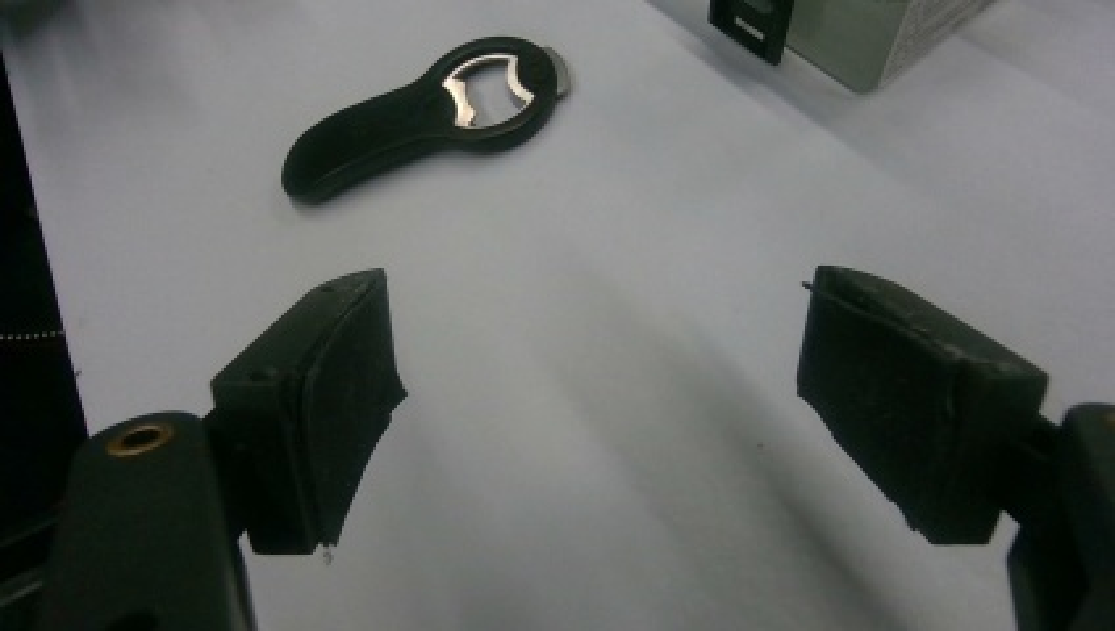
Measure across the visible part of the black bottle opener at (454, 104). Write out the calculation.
Real size ≈ 9.4 cm
Edges: (290, 152), (565, 73)
Size in the image = √((565 - 290)² + (152 - 73)²) = 286 px
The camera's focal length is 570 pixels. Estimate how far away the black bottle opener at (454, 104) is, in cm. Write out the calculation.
Depth = focal length · real size / size in the image = 570 · 9.4 / 286 = 18.7 cm
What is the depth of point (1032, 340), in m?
0.123
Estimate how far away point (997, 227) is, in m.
0.134
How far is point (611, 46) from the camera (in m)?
0.187
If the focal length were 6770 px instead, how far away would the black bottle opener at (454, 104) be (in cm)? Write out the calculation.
Depth = focal length · real size / size in the image = 6770 · 9.4 / 286 = 222.5 cm
